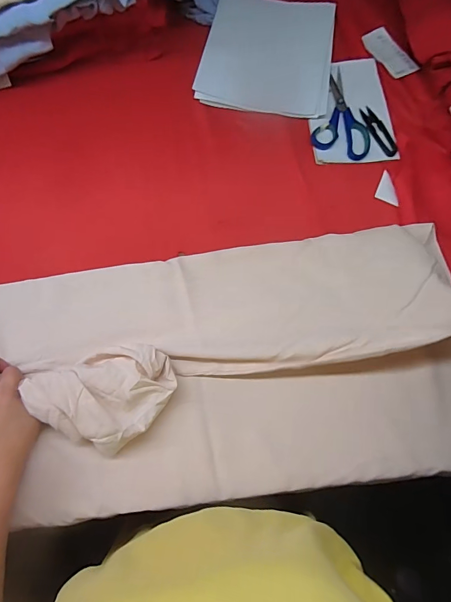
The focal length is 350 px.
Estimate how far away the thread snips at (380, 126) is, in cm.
55.8
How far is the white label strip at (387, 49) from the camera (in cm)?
61.0
